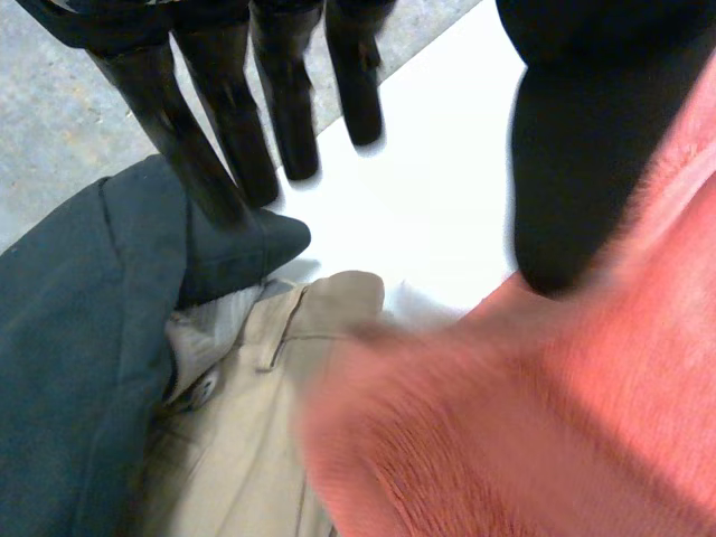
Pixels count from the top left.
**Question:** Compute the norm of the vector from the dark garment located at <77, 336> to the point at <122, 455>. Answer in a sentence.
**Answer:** The direct distance between the dark garment located at <77, 336> and the point at <122, 455> works out to 6.0 cm.

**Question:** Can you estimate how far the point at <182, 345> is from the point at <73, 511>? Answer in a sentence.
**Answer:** Taking depth into account, the point at <73, 511> and the point at <182, 345> are 7.4 cm apart.

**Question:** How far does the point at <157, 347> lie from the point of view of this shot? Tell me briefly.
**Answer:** The depth of the point at <157, 347> is 18.0 cm.

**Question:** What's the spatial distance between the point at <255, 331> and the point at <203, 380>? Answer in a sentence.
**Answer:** Between the point at <255, 331> and the point at <203, 380>, the distance is 4.3 cm.

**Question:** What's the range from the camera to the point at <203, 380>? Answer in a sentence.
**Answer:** From the lens, the point at <203, 380> is about 21.0 cm away.

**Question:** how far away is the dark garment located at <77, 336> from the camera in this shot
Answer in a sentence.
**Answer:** The dark garment located at <77, 336> lies at roughly 18.3 cm from the camera.

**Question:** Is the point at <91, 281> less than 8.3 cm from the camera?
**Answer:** no

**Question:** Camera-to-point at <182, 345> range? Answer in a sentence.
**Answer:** The point at <182, 345> has a depth from the camera of 19.5 cm.

